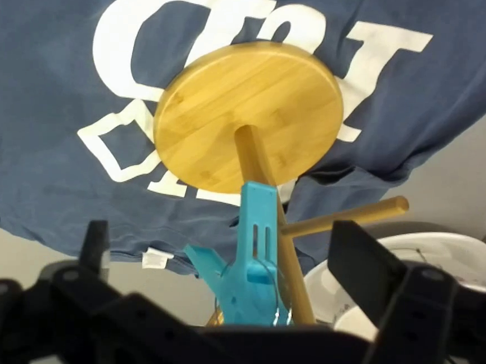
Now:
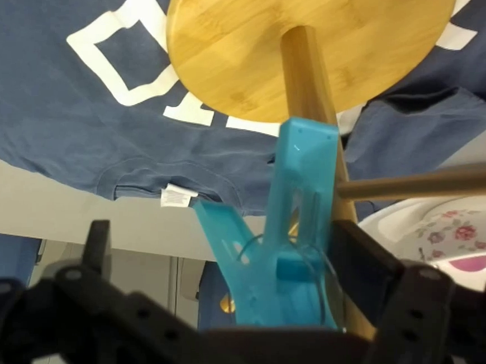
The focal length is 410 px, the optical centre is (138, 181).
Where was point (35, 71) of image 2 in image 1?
[48, 155]
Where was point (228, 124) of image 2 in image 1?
[198, 196]
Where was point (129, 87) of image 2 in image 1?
[121, 167]
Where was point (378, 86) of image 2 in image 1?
[304, 166]
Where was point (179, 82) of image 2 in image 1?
[161, 163]
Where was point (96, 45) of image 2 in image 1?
[100, 136]
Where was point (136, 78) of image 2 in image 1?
[127, 160]
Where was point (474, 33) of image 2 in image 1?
[359, 131]
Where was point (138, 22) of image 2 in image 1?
[133, 120]
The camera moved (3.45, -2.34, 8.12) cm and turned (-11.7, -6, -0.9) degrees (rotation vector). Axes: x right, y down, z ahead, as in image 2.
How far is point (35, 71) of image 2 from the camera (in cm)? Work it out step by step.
Same point in image 1: (48, 155)
Lens distortion: small
Without the rotation = (48, 155) rotated by (11.7, 6, 0.9) degrees = (91, 69)
Disparity in x = 91 - 35 = 56 px
Pixels from centre = 91 - 138 = -47 px
Depth = (focal length · move right - pixels from centre · move ahead) / disparity = (410 · 3.45 - (-47) · 8.12) / 56 = (1414.5 - (-381.64)) / 56 = 1796.14 / 56 = 32.1 cm
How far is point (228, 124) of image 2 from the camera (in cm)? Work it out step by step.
Same point in image 1: (198, 196)
Lens distortion: small
Without the rotation = (198, 196) rotated by (11.7, 6, 0.9) degrees = (244, 112)
Disparity in x = 244 - 228 = 16 px
Pixels from centre = 244 - 138 = 106 px
Depth = (focal length · move right - pixels from centre · move ahead) / disparity = (410 · 3.45 - 106 · 8.12) / 16 = (1414.5 - 860.72) / 16 = 553.78 / 16 = 34.6 cm
